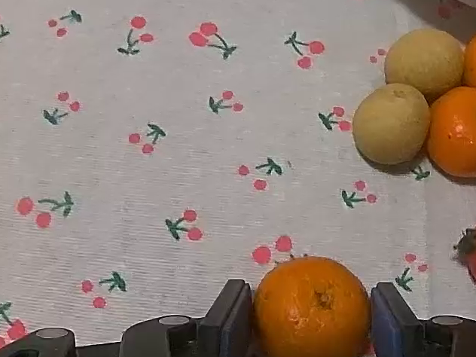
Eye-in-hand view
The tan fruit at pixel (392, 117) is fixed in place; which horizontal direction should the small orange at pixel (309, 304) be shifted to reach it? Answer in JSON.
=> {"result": "right"}
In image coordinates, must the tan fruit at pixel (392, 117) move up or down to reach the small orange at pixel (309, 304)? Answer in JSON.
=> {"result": "down"}
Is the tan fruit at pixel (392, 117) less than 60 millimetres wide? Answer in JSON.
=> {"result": true}
